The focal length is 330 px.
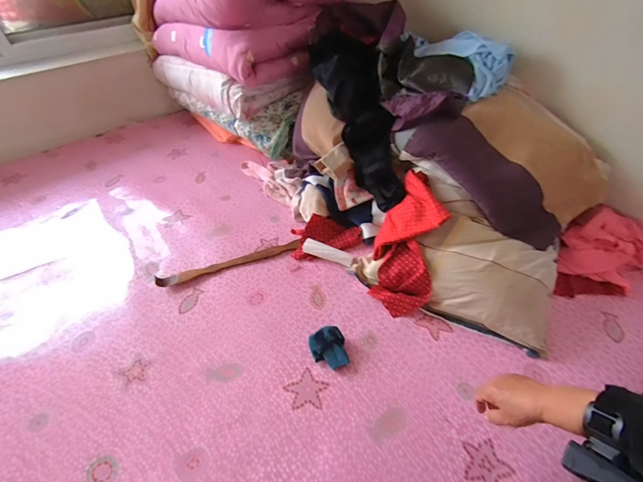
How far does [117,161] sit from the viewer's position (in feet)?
4.125

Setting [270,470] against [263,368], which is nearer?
[270,470]

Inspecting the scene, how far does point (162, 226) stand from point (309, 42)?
0.731m

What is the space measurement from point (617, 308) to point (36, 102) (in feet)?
6.852

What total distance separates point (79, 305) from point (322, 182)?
689 mm

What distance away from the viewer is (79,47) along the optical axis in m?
1.390

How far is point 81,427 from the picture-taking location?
1.970 ft

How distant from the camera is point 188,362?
0.684 m

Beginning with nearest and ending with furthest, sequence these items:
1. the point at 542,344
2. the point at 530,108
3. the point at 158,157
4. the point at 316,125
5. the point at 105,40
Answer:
the point at 542,344 < the point at 530,108 < the point at 316,125 < the point at 158,157 < the point at 105,40

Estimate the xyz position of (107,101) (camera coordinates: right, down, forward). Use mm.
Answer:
(-963, -627, 1528)

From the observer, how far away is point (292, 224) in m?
0.973

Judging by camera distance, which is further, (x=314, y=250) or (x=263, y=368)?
(x=314, y=250)

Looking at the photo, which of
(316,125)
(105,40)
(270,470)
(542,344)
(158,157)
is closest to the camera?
(270,470)

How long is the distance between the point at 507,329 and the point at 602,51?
2.429 feet

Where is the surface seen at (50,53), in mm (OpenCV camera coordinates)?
(-1068, -737, 1348)

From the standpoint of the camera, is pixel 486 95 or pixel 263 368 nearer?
pixel 263 368

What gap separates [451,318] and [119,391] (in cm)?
69.7

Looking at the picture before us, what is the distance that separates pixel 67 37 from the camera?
4.452 feet

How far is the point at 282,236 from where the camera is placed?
0.940m

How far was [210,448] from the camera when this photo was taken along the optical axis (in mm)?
565

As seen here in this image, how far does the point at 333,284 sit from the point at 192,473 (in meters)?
0.459

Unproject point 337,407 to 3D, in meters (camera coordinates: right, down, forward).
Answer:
(0.030, 0.309, 0.602)

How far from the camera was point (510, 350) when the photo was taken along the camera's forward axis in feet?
2.161
